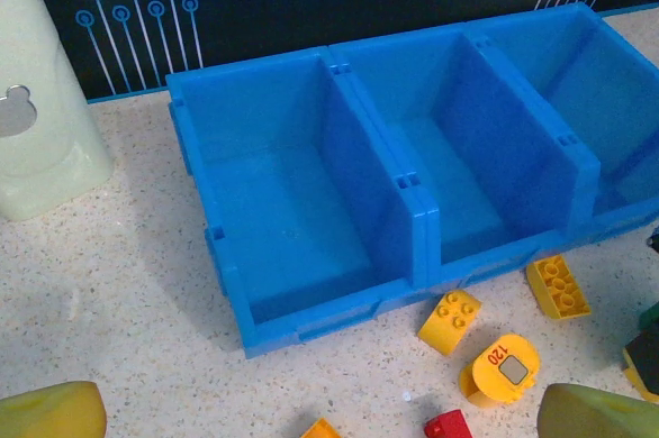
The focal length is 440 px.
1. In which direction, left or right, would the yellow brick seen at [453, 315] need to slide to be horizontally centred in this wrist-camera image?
Left.
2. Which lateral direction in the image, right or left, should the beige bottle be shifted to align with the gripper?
Right.
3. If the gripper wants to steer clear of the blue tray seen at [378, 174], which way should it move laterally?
Left.
